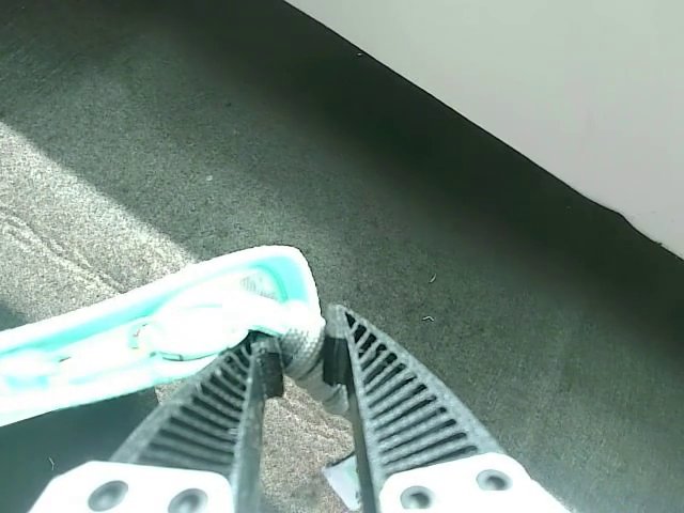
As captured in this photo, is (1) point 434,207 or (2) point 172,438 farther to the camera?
(1) point 434,207

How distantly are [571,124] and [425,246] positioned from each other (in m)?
0.156

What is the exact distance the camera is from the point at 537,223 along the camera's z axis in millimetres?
339

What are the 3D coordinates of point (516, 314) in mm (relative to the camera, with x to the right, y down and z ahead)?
(105, 38, 314)

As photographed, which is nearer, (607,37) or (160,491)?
(160,491)

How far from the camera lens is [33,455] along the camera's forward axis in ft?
0.796

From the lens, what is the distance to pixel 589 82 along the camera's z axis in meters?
0.337

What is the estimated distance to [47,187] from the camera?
286 mm

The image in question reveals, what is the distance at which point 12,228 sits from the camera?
0.899ft

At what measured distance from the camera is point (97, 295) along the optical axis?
271 millimetres

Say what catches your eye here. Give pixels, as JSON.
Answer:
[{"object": "zipper cord", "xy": [306, 350]}]

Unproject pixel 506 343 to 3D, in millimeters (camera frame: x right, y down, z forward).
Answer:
(96, 55, 307)

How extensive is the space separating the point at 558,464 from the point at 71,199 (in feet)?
1.082

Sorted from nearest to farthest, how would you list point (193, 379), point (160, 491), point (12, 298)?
point (160, 491) → point (193, 379) → point (12, 298)

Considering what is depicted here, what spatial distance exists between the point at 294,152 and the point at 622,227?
24.1 cm

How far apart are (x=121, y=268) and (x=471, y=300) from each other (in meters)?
0.214

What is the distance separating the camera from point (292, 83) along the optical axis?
0.340 metres

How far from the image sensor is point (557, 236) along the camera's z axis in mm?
339
